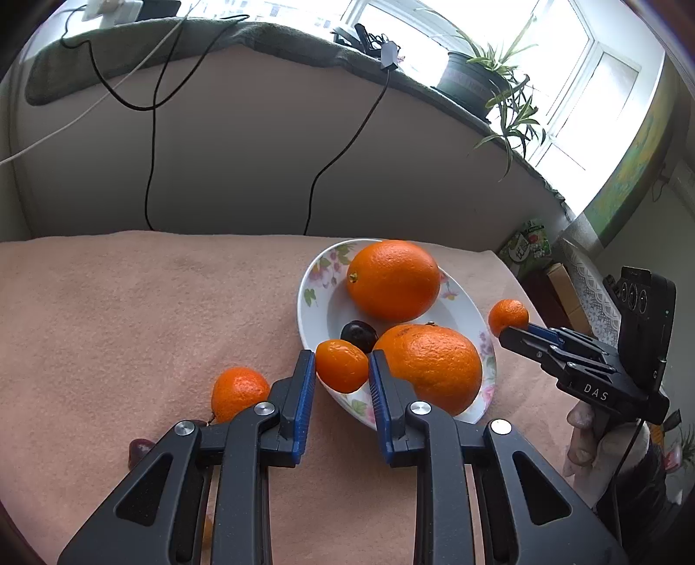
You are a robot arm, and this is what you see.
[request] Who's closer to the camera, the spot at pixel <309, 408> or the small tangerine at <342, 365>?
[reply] The spot at pixel <309, 408>
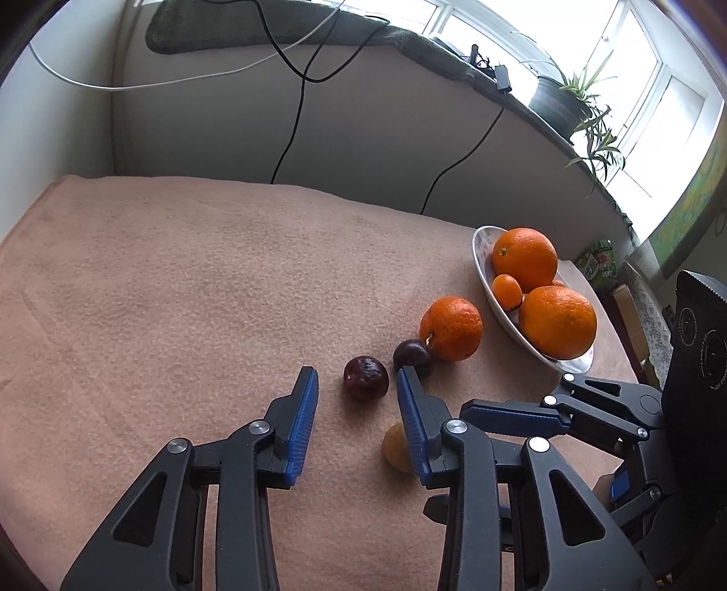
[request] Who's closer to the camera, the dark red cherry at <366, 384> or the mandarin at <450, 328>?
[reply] The dark red cherry
